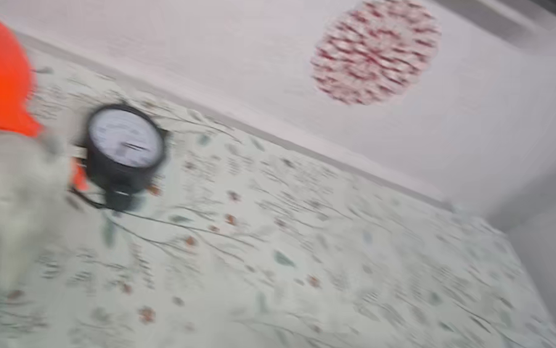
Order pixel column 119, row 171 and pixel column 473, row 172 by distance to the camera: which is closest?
Pixel column 119, row 171.

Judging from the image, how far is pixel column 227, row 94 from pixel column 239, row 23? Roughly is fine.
Approximately 0.11 meters.

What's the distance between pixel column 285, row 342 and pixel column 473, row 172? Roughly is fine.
Approximately 0.56 meters.

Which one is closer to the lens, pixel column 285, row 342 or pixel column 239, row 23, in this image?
Pixel column 285, row 342.

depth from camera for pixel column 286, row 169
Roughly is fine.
Approximately 0.63 meters.

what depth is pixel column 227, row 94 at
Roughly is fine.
Approximately 0.66 meters.

